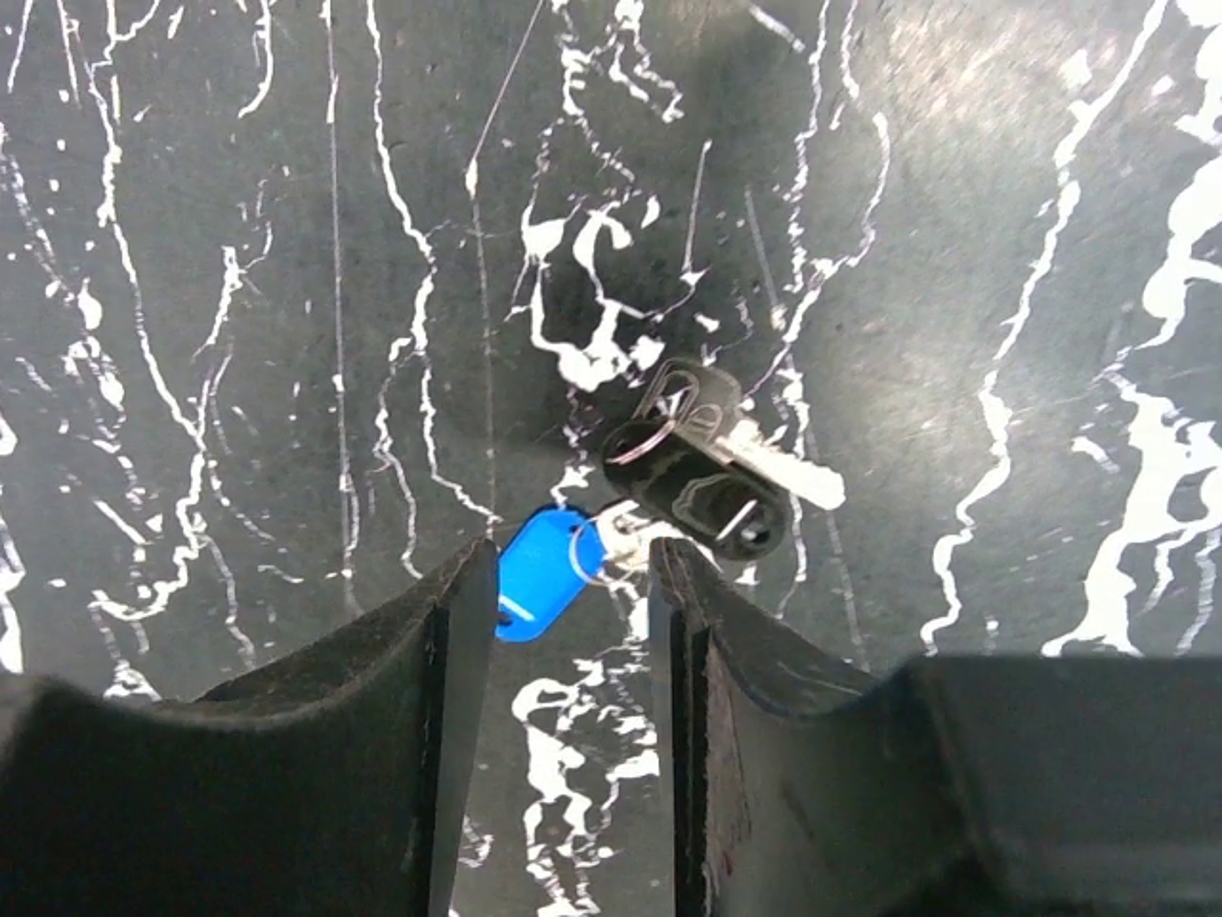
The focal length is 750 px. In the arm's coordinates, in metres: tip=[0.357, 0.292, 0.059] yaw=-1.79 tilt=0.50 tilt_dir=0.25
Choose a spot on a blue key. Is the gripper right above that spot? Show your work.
Blue key: at (541, 583)
Going straight down, the gripper lands at: (609, 477)
Gap right in the image ≈ -0.019 m
Gap up in the image ≈ -0.035 m
Image right, in the arm's axes = (cos(yaw), sin(yaw)) = (cos(-1.79), sin(-1.79)) = (-0.217, -0.976)
Image up, in the arm's axes = (-sin(yaw), cos(yaw)) = (0.976, -0.217)
Move = gap right · image right + gap up · image up = -0.019 · (-0.217, -0.976) + (-0.035) · (0.976, -0.217) = (-0.030, 0.026) m
Target = tip + move = (0.357, 0.292) + (-0.030, 0.026) = (0.327, 0.318) m
Distance to move = √((-0.030)² + 0.026²) = 0.040 m
Lined up (within 0.02 m)? 0.040 ≥ 0.02, so no
